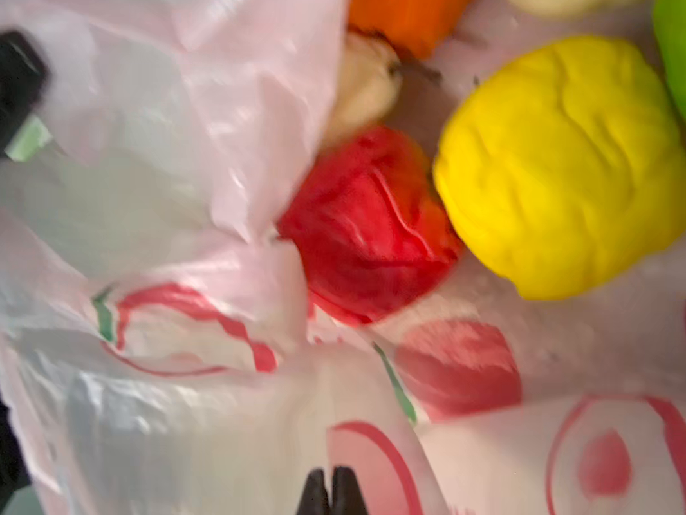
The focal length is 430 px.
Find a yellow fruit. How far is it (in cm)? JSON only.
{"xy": [566, 179], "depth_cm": 11.8}
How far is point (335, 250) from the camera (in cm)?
15.2
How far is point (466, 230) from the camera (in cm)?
13.9
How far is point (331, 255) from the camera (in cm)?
15.3
